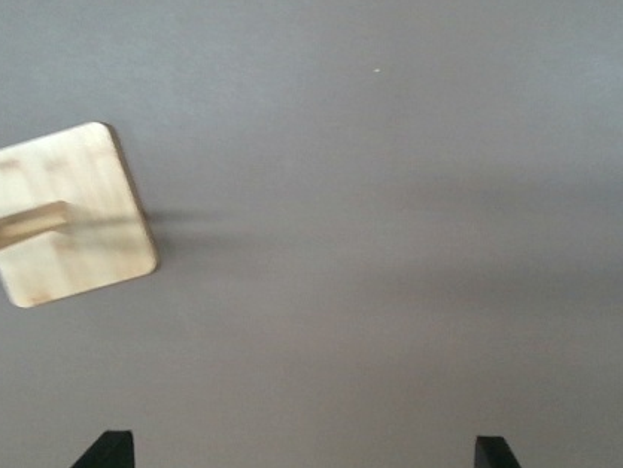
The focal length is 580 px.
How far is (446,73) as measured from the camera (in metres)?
0.568

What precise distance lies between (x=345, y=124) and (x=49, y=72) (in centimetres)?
29.6

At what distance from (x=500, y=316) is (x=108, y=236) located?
42.1 cm

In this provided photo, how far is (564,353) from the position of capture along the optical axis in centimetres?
61.7

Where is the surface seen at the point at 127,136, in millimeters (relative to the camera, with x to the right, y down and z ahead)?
(-184, -98, 593)

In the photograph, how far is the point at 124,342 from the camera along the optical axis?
0.635 metres

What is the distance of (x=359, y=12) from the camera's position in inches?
22.11

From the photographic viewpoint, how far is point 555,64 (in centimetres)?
56.2

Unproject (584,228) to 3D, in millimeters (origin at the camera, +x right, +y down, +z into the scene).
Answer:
(287, -5, 591)

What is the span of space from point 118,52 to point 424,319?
1.353 ft

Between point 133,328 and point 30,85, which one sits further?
point 133,328

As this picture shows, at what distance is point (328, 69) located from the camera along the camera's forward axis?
573mm

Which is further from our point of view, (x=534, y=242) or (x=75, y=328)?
(x=75, y=328)

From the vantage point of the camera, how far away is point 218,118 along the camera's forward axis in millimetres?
586

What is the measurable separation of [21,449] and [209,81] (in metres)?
0.467

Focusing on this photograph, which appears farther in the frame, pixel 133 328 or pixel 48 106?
pixel 133 328

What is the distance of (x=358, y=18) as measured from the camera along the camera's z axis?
0.563 meters

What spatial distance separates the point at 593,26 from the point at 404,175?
0.766 feet

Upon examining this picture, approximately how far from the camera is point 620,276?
59.8 centimetres

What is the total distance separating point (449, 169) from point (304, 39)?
0.631 ft

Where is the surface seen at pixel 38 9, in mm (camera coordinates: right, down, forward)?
(-263, -216, 574)
